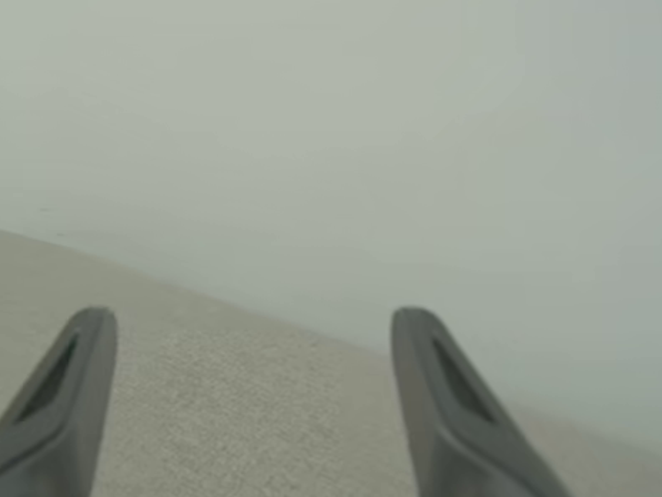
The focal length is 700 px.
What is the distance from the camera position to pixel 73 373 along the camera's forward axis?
87mm

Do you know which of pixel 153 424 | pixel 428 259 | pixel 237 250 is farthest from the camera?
pixel 237 250

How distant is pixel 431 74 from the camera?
1.879 ft

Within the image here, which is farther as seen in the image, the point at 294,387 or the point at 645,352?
the point at 645,352

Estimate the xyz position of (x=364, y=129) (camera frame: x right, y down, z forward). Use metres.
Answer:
(0.027, -0.102, 0.612)

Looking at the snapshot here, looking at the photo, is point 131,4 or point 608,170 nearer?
point 608,170

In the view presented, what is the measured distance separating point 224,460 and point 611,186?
358 millimetres

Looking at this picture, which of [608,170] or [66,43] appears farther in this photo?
[66,43]

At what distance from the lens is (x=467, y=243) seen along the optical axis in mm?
604

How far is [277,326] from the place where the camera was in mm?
521

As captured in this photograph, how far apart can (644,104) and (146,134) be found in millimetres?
458

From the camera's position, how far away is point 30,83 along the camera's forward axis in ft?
2.525

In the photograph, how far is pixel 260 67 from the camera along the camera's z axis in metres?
0.637

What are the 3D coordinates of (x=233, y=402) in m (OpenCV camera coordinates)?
(-0.057, 0.089, 0.399)

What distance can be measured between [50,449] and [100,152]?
2.396ft

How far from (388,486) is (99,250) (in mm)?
562

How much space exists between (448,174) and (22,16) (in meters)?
0.499

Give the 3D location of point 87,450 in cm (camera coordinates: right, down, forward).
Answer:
(-3.0, 2.5, 8.3)

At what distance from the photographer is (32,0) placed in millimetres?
730

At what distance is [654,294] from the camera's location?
0.554 m

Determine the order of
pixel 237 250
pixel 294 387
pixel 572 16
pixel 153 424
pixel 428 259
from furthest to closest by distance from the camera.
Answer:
pixel 237 250 → pixel 428 259 → pixel 572 16 → pixel 294 387 → pixel 153 424

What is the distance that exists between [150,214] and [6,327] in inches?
12.56

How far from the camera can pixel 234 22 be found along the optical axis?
0.633 meters
